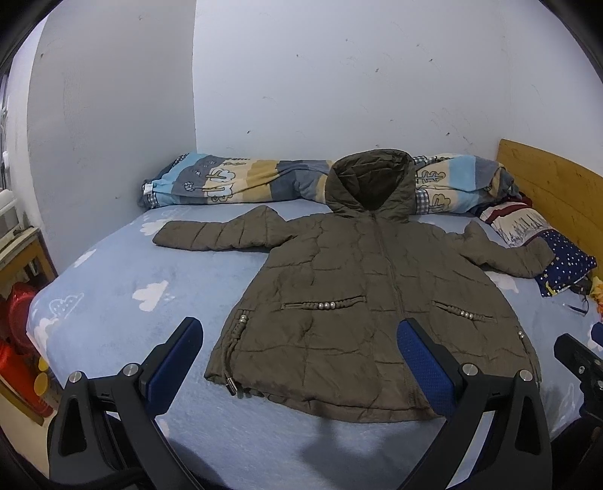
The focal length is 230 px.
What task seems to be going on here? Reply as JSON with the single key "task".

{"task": "folding or arranging a jacket laid out on a bed"}

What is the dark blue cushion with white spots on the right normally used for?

Resting your head on

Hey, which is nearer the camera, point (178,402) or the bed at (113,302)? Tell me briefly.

Point (178,402) sits closer.

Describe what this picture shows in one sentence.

A brown-green padded jacket with a high collar lies spread out on a light blue sheet, with rolled-up patterned bedding behind it and black gripper fingers with blue pads in the foreground.

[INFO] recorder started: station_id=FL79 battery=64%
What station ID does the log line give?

The station ID is FL79.

